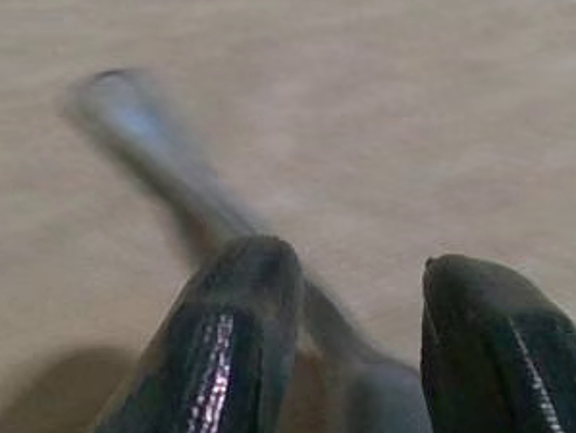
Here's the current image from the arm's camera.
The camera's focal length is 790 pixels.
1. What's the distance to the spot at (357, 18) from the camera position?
Approximately 22.9 cm.
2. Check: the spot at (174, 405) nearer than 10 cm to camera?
Yes.
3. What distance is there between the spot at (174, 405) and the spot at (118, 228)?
Approximately 10.6 cm.
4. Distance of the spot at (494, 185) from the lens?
Approximately 16.8 cm.
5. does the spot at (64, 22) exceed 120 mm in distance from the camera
Yes.
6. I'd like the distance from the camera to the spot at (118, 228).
Approximately 16.7 cm.
